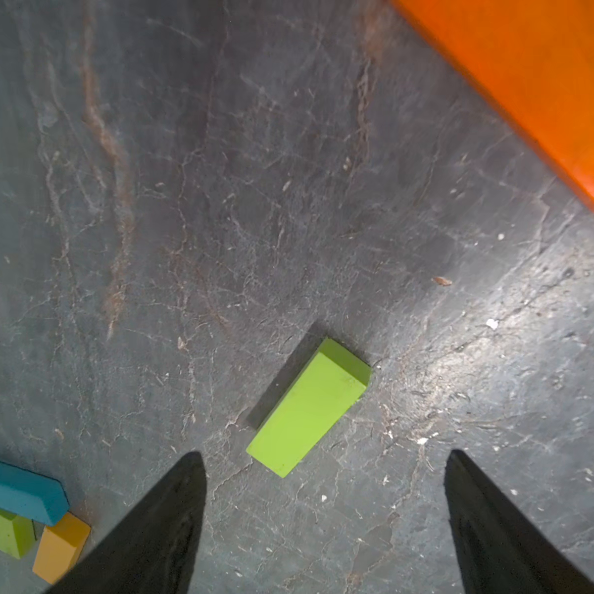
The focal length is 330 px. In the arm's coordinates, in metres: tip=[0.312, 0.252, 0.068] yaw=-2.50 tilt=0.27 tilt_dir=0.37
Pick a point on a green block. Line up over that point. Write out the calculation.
Green block: pixel (330, 384)
Where the gripper would land: (361, 367)
Offset right in the picture ≈ -0.012 m
Offset up in the picture ≈ -0.008 m
Picture right, in the arm's axes = (cos(yaw), sin(yaw)) = (cos(-2.50), sin(-2.50)) = (-0.801, -0.598)
Picture up, in the arm's axes = (-sin(yaw), cos(yaw)) = (0.598, -0.801)
Move = offset right · picture right + offset up · picture up = -0.012 · (-0.801, -0.598) + (-0.008) · (0.598, -0.801) = (0.005, 0.014) m
New position = tip + move = (0.312, 0.252) + (0.005, 0.014) = (0.317, 0.266) m
Length of the move = √(0.005² + 0.014²) = 0.015 m
Already lined up (within 0.02 m)? 0.015 < 0.02, so yes
